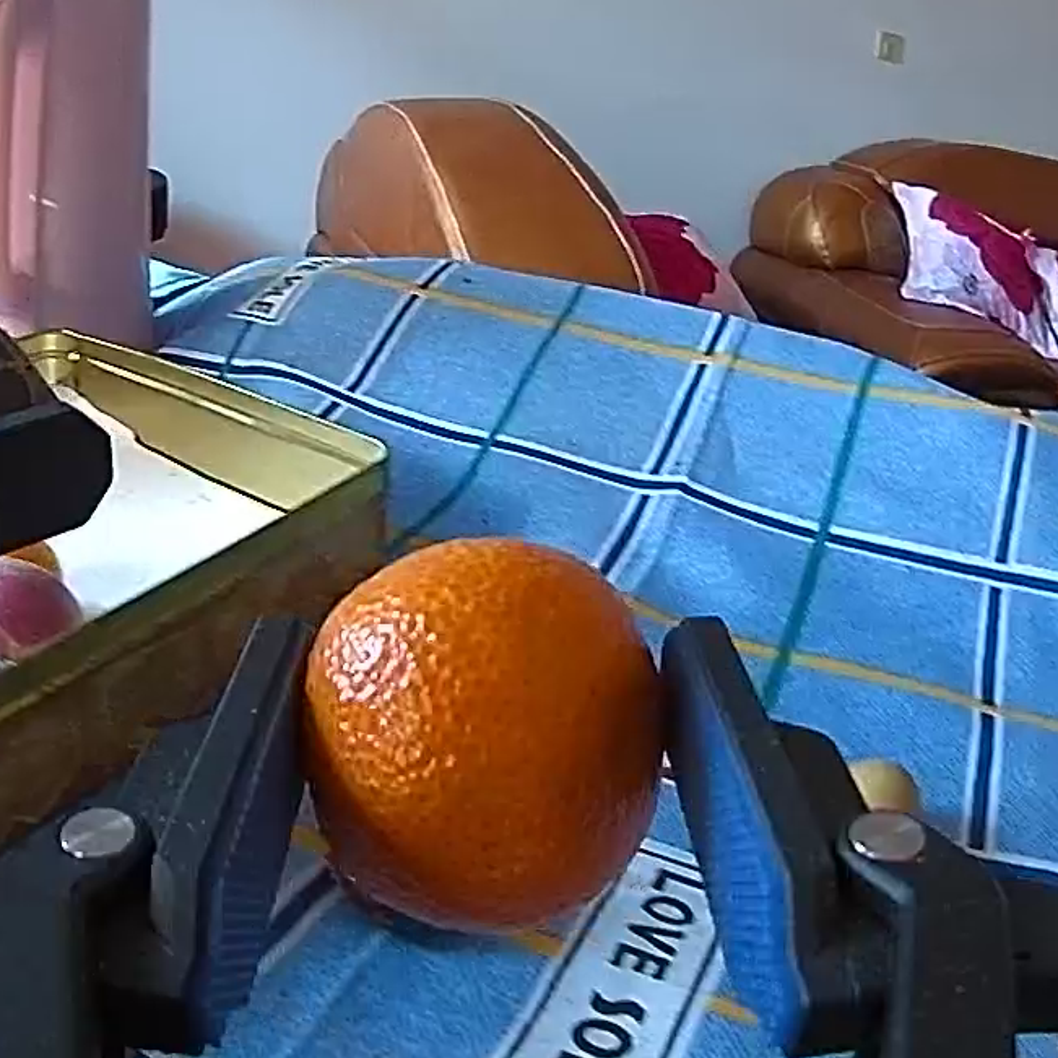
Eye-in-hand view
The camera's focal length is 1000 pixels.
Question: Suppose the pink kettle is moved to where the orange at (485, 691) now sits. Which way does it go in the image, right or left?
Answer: right

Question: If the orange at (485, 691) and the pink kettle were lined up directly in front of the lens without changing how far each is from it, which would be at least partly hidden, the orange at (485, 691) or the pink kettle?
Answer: the pink kettle

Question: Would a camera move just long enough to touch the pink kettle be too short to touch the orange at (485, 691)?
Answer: no

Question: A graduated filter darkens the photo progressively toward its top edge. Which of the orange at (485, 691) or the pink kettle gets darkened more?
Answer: the pink kettle

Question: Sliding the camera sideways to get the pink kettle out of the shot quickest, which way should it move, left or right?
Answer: right

